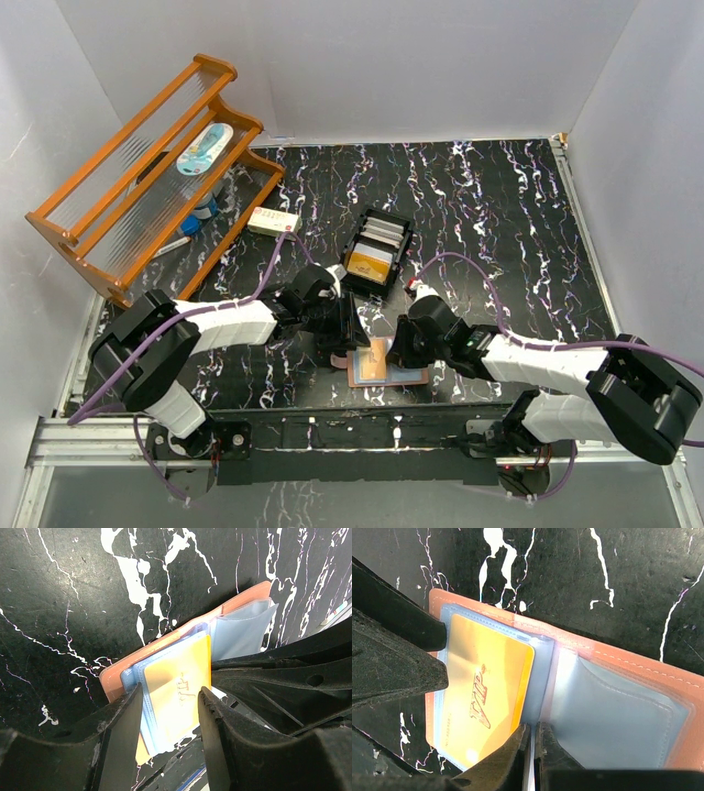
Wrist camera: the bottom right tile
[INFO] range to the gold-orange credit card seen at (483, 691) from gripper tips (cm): 3.2
